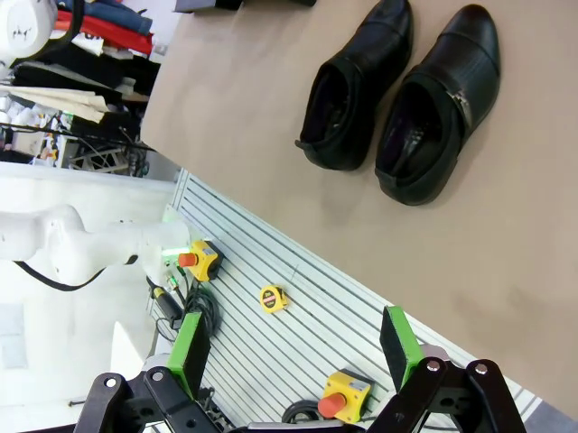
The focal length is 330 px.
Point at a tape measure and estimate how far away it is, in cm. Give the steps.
Pixel: (274, 299)
Endpoints: (268, 286), (277, 311)
Size in pixels = √((277 - 268)² + (311 - 286)²) = 27 px
Actual size ≈ 5.6 cm
Distance from the camera = focal length × actual size / size in pixels = 330 × 5.6 / 27 = 68.4 cm
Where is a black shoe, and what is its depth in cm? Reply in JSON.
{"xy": [448, 94], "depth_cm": 27.8}
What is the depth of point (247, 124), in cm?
58.1
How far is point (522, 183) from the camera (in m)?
0.298
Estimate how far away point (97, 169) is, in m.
3.051
